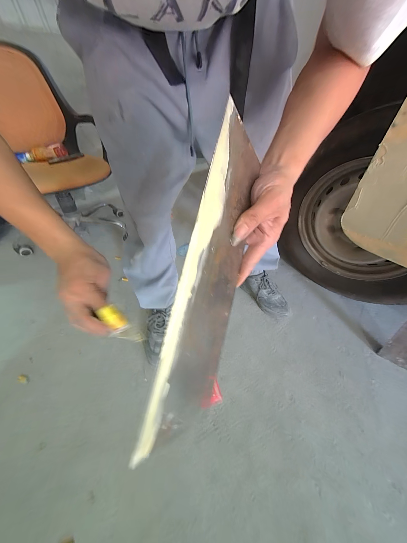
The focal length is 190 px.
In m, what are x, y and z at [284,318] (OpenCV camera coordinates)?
(0.300, 0.174, 0.712)

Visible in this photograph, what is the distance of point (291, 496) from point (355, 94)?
75.1 cm

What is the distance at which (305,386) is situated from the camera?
575 mm

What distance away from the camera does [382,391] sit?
55.6cm

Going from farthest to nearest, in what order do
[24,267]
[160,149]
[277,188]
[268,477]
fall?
[24,267]
[268,477]
[160,149]
[277,188]

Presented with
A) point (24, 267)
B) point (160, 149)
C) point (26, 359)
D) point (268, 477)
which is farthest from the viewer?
point (24, 267)

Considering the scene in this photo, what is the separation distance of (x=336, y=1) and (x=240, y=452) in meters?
0.772

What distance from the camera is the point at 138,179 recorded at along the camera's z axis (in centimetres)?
37.8

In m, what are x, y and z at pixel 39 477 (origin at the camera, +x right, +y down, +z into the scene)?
(-0.370, 0.466, 0.435)

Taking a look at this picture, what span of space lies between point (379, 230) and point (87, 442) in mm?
868

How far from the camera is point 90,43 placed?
0.301 m

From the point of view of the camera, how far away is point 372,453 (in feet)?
1.524

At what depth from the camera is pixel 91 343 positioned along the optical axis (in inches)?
26.25

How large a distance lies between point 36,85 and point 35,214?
1.119 metres

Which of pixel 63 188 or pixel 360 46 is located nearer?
pixel 360 46

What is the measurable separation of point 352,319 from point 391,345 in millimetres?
130

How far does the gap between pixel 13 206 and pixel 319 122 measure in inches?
16.93

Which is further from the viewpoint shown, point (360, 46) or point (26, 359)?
point (26, 359)

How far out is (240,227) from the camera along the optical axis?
213 millimetres

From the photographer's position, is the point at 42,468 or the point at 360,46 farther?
the point at 42,468

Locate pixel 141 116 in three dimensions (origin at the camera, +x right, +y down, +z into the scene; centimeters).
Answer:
(-10.9, -27.4, 33.9)

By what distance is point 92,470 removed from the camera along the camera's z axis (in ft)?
1.458

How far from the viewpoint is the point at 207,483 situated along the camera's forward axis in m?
0.430
